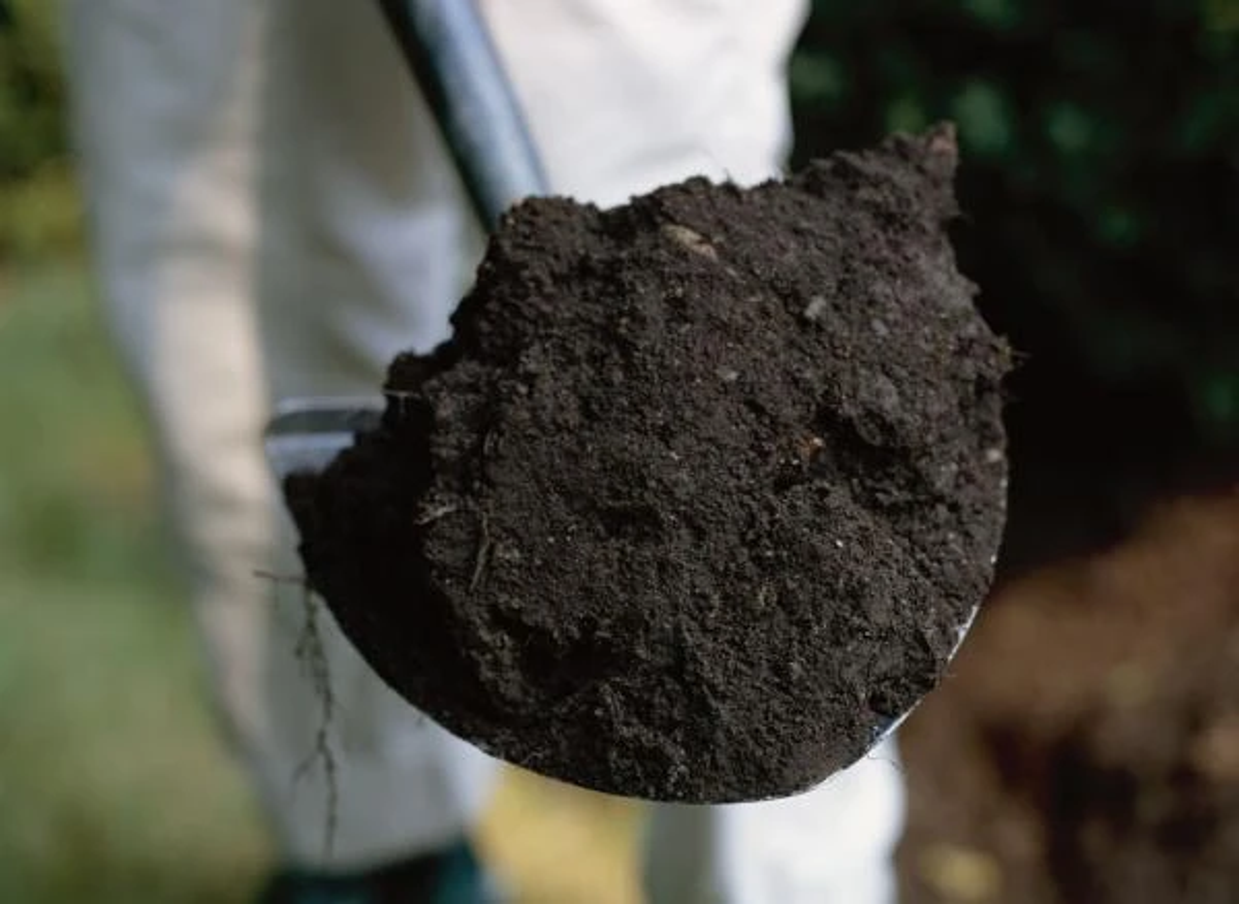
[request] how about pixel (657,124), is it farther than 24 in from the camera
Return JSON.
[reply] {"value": true}
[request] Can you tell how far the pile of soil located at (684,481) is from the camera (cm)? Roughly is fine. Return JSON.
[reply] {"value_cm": 73}
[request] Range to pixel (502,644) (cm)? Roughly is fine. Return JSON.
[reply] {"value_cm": 74}
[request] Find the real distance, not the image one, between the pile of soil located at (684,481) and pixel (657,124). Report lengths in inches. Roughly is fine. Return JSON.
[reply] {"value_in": 11}
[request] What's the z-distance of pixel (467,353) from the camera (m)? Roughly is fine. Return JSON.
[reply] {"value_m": 0.77}
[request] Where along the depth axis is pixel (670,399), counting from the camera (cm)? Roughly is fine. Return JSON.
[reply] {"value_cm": 73}
